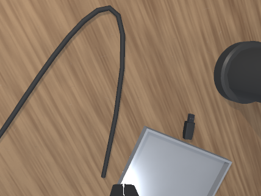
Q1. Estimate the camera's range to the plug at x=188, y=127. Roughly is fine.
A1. about 34 cm

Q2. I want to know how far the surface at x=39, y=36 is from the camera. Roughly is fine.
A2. about 28 cm

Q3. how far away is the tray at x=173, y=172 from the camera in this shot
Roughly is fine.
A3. about 36 cm

